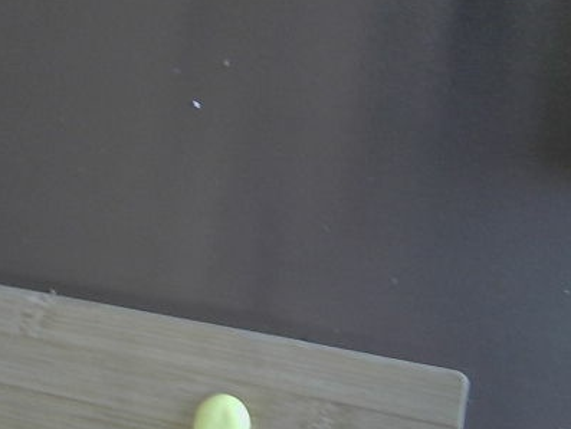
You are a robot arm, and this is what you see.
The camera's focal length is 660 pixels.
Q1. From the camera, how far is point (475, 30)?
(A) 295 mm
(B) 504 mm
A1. (A) 295 mm

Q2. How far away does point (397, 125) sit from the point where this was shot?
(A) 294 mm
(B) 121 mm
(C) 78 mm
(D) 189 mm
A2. (A) 294 mm

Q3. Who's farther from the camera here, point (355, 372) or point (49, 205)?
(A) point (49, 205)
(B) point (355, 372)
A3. (A) point (49, 205)

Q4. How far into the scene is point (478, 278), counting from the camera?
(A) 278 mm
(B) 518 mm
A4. (A) 278 mm

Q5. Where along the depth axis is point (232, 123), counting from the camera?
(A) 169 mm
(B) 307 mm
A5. (B) 307 mm

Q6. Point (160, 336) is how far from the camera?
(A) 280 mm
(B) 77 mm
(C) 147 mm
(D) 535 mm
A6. (A) 280 mm

